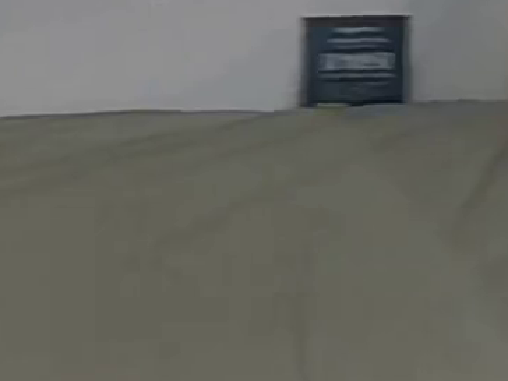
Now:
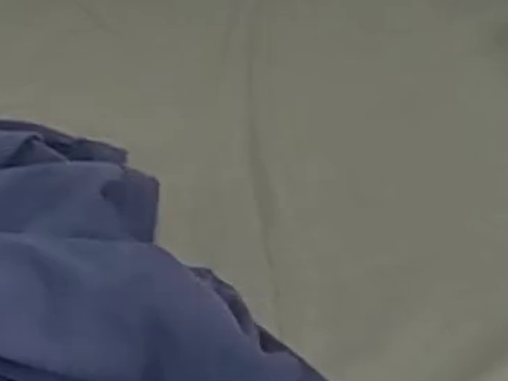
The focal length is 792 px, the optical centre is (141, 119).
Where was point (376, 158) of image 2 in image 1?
[392, 376]
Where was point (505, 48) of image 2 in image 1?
[493, 278]
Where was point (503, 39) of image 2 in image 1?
[492, 271]
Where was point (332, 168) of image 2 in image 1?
out of view
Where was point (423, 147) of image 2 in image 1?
[427, 365]
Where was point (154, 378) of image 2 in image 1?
out of view
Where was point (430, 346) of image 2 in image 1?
out of view
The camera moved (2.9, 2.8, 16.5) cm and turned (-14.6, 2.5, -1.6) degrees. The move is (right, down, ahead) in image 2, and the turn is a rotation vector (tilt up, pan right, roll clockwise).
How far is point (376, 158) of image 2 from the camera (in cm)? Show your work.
Match in image 1: (392, 376)
Lens distortion: too large to triangulate
Depth by eye ≈ 41.1 cm
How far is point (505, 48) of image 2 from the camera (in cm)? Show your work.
Match in image 1: (493, 278)
Lens distortion: too large to triangulate
Depth by eye ≈ 50.0 cm
